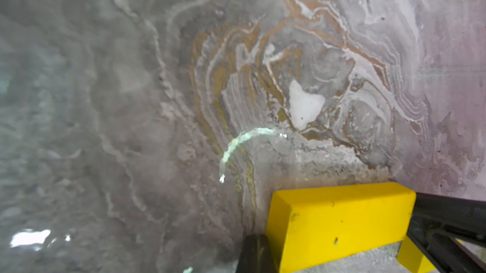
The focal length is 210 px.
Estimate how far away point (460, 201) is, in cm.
12.8
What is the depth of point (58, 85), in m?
0.06
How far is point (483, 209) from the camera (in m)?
0.12
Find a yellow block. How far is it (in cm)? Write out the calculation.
Location: (327, 223)
Opposite edges: (333, 187), (352, 254)
Apparent size = √((352 − 333)² + (254 − 187)²) = 70 px
Actual size ≈ 3.3 cm
Distance from the camera = focal length × actual size ÷ apparent size = 210 × 3.3 ÷ 70 = 9.9 cm
